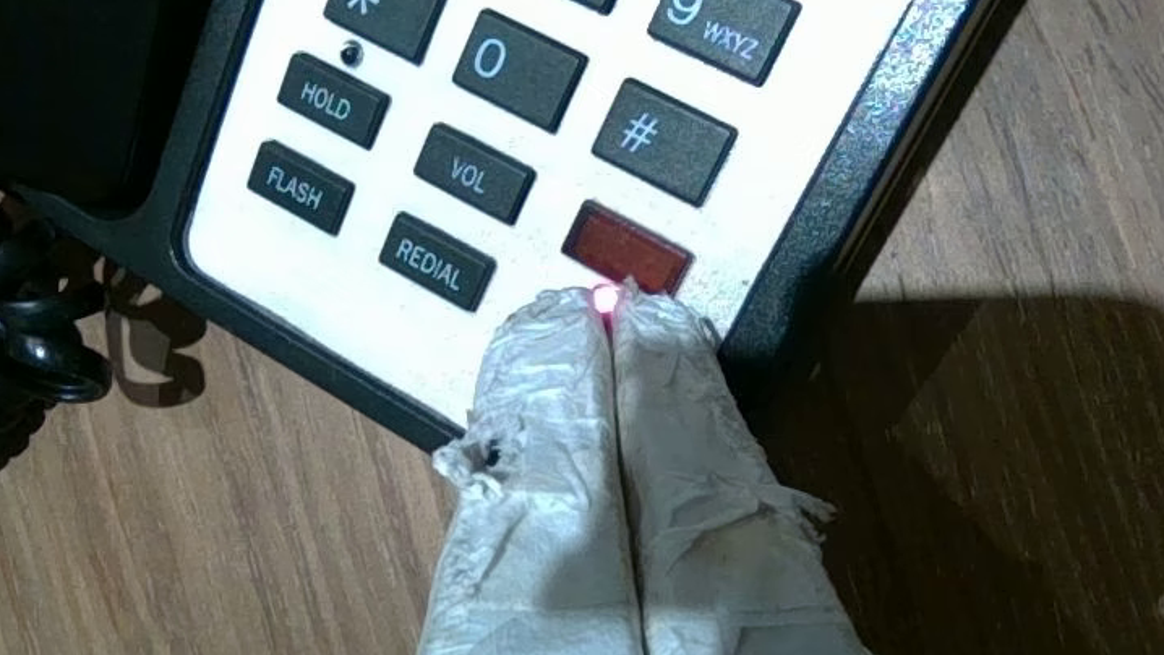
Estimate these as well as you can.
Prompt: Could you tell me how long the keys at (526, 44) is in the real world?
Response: 15 millimetres

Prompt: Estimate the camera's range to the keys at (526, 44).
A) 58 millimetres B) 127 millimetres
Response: B) 127 millimetres

